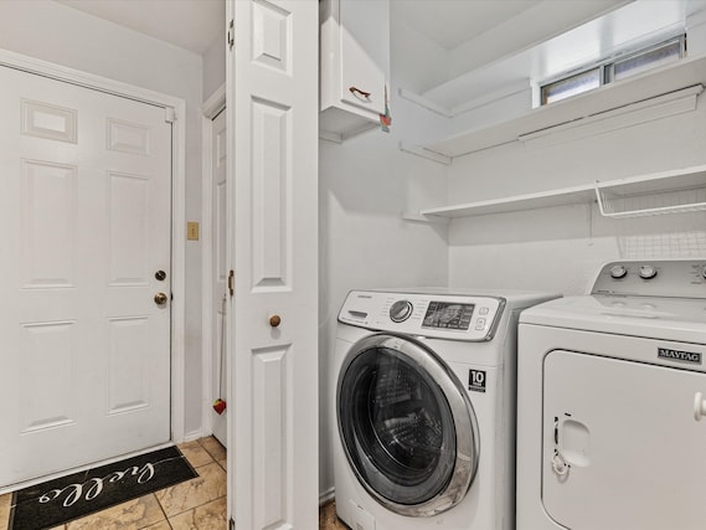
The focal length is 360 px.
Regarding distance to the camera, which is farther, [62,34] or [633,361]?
[62,34]

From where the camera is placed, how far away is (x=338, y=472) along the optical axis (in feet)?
5.04

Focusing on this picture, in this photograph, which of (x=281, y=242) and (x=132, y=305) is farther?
(x=132, y=305)

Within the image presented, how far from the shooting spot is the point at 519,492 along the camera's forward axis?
1.16 metres

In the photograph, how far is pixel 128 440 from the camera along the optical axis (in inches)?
80.3

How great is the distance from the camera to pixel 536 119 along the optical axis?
1885mm

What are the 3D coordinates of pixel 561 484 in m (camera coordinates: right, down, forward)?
(0.59, 0.63, 1.07)

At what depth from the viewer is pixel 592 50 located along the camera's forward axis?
1.80m

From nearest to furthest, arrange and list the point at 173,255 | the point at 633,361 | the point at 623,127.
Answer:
the point at 633,361 → the point at 623,127 → the point at 173,255

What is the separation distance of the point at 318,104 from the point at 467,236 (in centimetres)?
132

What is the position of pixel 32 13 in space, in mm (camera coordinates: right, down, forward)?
(-1628, -1279, 1769)

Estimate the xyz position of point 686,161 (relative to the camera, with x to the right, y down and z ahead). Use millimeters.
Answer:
(1400, -434, 1601)

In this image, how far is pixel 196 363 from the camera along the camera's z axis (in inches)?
90.8

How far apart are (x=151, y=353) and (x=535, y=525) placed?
6.72 feet

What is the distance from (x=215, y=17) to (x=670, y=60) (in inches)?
90.7

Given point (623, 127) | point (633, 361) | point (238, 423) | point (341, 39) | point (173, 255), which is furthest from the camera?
point (173, 255)

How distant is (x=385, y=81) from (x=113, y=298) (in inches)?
73.2

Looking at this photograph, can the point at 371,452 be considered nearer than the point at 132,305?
Yes

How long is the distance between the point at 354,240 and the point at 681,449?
1.38 m

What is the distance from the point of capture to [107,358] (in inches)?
78.3

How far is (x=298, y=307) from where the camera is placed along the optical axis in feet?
4.60

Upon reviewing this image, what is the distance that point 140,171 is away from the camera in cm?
210

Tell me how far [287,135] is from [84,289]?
4.85 feet
